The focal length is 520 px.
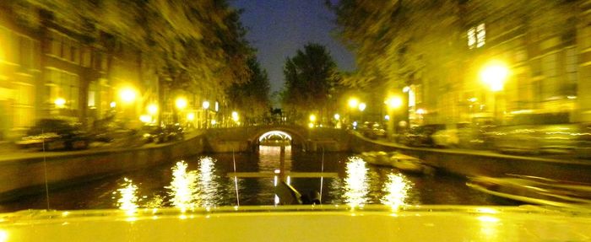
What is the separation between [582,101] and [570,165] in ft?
15.8

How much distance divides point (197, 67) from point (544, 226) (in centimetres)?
870

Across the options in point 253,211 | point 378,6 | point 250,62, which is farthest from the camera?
point 250,62

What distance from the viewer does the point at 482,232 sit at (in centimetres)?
339

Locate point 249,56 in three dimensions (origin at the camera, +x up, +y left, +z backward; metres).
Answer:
(2.48, 1.75, -19.83)

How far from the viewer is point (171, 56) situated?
9.74 metres

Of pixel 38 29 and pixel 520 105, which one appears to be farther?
pixel 520 105

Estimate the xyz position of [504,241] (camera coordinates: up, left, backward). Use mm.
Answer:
(-732, -1267, -3154)

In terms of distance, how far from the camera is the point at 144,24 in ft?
27.8

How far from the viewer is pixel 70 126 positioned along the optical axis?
2150 cm

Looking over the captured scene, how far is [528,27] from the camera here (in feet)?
25.0

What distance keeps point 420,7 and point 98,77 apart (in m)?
29.8

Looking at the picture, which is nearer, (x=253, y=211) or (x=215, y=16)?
(x=253, y=211)

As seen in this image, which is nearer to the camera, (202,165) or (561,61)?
(561,61)

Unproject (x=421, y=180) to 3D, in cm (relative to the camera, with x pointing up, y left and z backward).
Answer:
(-255, -545, -2244)

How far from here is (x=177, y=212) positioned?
4.06 m

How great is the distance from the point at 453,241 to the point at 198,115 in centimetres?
6788

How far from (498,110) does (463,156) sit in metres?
4.74

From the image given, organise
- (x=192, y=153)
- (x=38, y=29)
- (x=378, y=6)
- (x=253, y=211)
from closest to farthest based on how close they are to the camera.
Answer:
(x=253, y=211), (x=378, y=6), (x=38, y=29), (x=192, y=153)

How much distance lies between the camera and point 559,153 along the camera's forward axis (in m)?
15.8

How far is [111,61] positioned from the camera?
18.5m

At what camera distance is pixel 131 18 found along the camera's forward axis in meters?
8.07

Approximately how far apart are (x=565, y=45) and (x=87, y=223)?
17.7m
